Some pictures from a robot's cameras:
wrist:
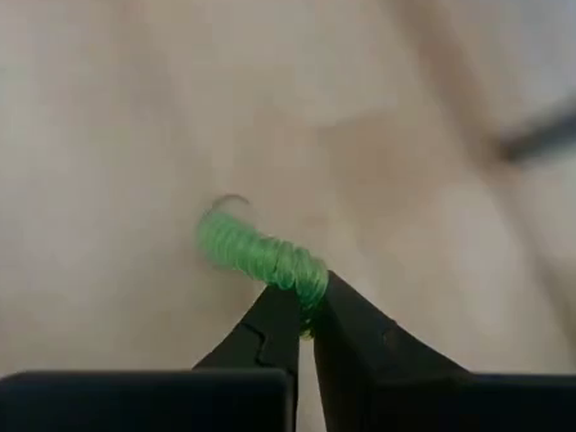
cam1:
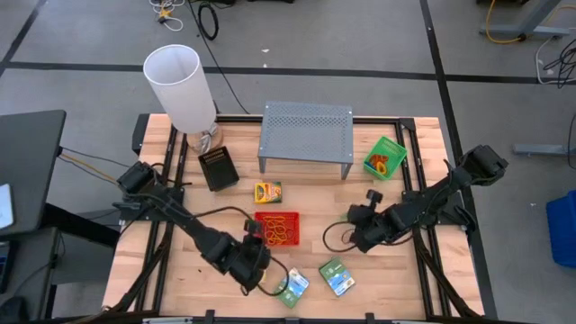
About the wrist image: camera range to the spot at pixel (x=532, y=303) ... 190 millimetres
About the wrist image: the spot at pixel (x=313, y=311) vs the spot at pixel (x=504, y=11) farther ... The spot at pixel (x=504, y=11)
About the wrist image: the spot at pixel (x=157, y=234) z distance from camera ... 139 millimetres
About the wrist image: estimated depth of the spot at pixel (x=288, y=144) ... 164 millimetres
